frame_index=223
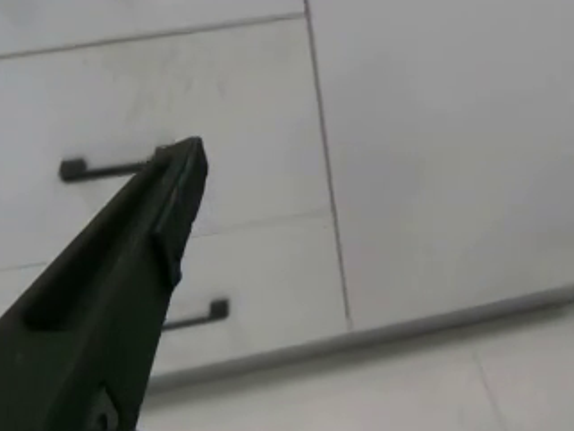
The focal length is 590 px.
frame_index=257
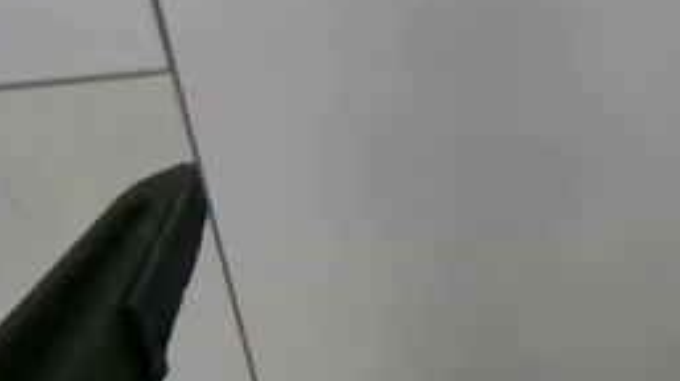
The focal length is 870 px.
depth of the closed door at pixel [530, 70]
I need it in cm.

37.9 centimetres

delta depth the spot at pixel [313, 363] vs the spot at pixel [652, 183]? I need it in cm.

6.6 centimetres

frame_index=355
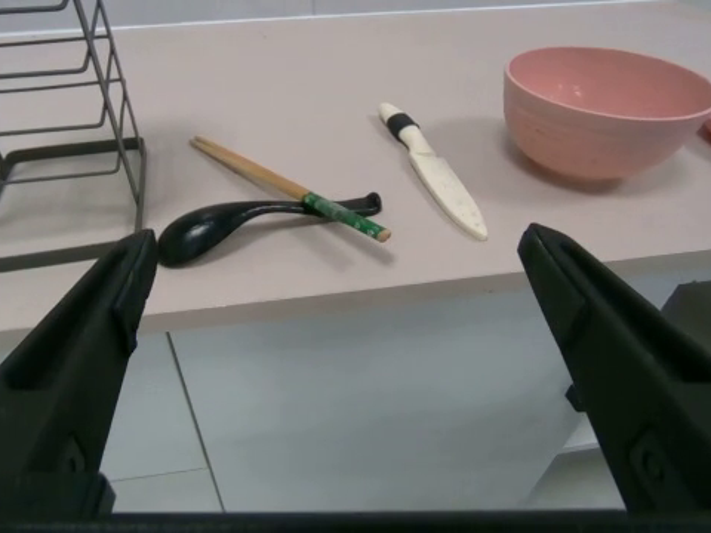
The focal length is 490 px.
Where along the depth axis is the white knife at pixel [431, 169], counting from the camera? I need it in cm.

39.8 centimetres

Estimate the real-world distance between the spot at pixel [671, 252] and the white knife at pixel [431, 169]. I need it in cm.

17.3 centimetres

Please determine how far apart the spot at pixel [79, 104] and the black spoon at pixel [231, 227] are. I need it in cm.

31.5 centimetres

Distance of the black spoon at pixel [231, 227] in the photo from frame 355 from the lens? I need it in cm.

31.4 centimetres

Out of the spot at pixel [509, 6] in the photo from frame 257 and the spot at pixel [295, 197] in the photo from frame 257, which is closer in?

The spot at pixel [509, 6] in the photo from frame 257

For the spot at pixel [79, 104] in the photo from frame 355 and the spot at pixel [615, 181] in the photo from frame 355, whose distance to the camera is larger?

The spot at pixel [79, 104] in the photo from frame 355

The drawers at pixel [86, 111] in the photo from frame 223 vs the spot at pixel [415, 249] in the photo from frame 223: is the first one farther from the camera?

No

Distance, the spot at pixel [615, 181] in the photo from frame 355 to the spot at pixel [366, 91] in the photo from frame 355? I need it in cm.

26.3 centimetres

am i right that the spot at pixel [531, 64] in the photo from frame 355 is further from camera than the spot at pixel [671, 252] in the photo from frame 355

Yes

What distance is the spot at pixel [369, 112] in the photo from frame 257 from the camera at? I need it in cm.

38.9 centimetres

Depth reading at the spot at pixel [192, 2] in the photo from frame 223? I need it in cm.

47.9 centimetres

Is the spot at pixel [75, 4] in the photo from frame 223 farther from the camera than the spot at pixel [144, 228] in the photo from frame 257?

Yes

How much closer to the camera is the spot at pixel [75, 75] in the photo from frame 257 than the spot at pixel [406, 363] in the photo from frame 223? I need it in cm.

44.9 centimetres

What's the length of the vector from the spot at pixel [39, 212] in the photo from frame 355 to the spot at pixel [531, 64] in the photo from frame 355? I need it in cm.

42.2 centimetres

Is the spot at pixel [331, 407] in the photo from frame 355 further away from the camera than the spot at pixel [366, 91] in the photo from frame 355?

No

